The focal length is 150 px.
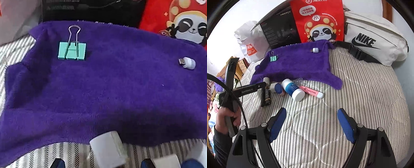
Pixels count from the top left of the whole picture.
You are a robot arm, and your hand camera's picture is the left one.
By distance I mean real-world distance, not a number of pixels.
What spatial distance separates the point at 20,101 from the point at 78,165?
87mm

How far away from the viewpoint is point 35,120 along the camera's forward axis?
4.62 inches

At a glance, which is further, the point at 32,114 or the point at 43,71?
the point at 43,71

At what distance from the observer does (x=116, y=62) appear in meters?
0.240

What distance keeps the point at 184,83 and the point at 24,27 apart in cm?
32.5

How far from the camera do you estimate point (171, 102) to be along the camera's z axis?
0.201m

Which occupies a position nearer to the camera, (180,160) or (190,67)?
(180,160)

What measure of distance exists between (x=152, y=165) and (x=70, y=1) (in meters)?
0.302

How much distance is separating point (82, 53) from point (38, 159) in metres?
0.161

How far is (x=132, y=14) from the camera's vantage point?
29.9 centimetres

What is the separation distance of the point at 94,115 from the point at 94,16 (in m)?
0.241

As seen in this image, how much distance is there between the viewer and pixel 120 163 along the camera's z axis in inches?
4.41

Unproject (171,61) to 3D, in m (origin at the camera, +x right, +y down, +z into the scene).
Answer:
(0.134, -0.051, 0.280)

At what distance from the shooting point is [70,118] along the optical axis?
12.3cm

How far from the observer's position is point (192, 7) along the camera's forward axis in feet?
0.855

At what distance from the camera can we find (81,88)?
0.629 ft

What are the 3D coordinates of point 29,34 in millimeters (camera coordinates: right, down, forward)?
(-157, -116, 290)

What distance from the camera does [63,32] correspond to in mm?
257

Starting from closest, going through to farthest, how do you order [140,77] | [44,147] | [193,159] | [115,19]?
1. [193,159]
2. [44,147]
3. [140,77]
4. [115,19]

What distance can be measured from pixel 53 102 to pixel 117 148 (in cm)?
9.1

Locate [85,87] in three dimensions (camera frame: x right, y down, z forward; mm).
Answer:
(-23, 4, 194)

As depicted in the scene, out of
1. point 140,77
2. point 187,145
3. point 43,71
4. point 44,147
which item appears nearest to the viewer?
point 44,147

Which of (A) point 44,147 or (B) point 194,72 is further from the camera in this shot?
(B) point 194,72
